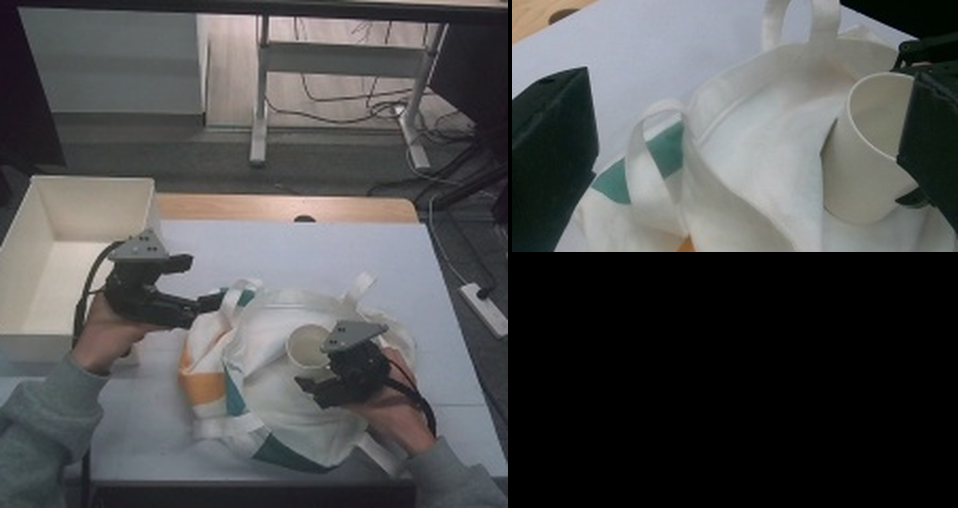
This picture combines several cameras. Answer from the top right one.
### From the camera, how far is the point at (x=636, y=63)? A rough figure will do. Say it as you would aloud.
Three hundred ninety-three millimetres.

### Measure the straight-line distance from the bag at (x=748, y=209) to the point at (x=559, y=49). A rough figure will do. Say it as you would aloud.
Two hundred seventy-six millimetres.

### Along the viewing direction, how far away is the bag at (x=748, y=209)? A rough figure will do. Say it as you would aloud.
Two hundred thirty-one millimetres.

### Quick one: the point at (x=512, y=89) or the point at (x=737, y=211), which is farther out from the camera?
The point at (x=512, y=89).

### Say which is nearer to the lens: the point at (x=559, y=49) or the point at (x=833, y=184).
The point at (x=833, y=184).

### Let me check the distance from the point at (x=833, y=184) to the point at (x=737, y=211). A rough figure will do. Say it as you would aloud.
Eighty-two millimetres.

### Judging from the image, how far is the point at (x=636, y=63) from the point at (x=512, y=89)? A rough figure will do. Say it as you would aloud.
One hundred sixteen millimetres.

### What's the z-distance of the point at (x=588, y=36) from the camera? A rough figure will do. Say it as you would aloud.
Four hundred nine millimetres.

